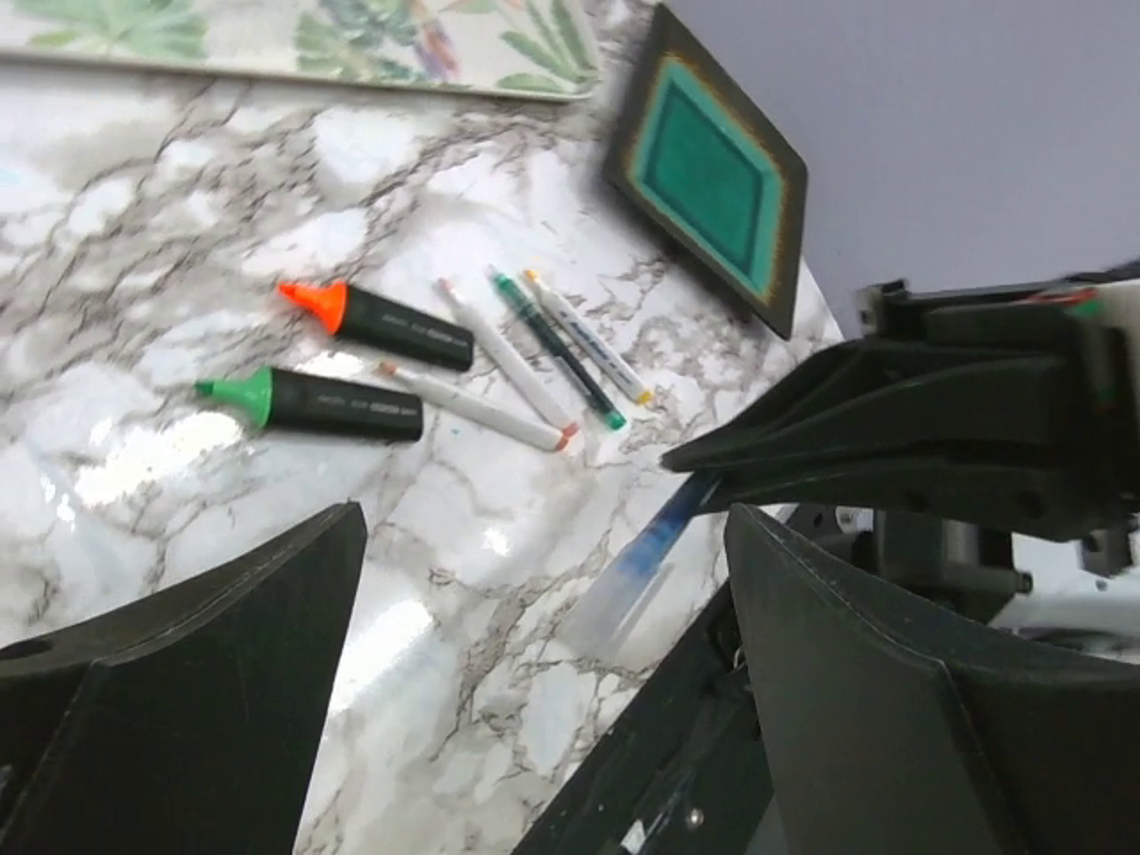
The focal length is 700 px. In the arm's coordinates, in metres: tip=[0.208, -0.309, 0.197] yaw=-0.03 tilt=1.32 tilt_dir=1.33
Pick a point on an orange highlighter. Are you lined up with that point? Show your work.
Orange highlighter: at (358, 316)
Spot straight below the gripper: (269, 609)
Gap right in the picture ≈ 0.013 m
Gap up in the picture ≈ 0.131 m
Picture right, in the arm's axes = (cos(yaw), sin(yaw)) = (cos(-0.03), sin(-0.03)) = (1.000, -0.030)
Picture up, in the arm's axes = (-sin(yaw), cos(yaw)) = (0.030, 1.000)
Move = gap right × picture right + gap up × picture up = 0.013 × (1.000, -0.030) + 0.131 × (0.030, 1.000) = (0.017, 0.131) m
New position = tip + move = (0.208, -0.309) + (0.017, 0.131) = (0.225, -0.178) m
Length of the move = √(0.017² + 0.131²) = 0.132 m
Lined up (within 0.02 m)? 0.132 ≥ 0.02, so no
